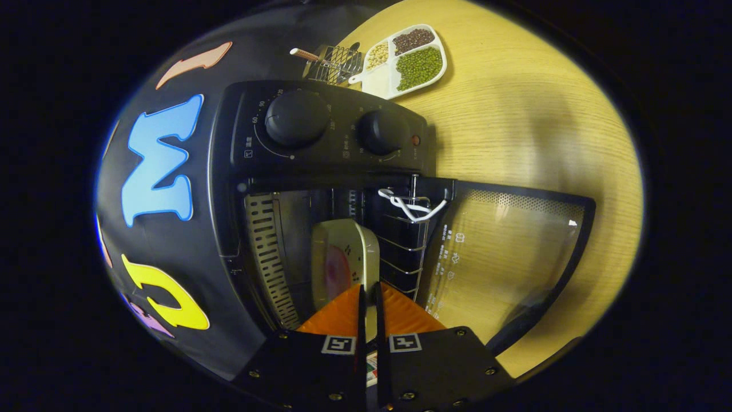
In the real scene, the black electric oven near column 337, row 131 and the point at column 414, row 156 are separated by 75 mm, point to point.
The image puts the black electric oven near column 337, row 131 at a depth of 108 mm.
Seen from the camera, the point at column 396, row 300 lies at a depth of 112 mm.
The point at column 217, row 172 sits 72 mm from the camera.
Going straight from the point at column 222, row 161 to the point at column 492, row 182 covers 197 mm.
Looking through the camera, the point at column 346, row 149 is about 115 mm away.
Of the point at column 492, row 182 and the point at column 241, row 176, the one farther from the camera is the point at column 492, row 182.
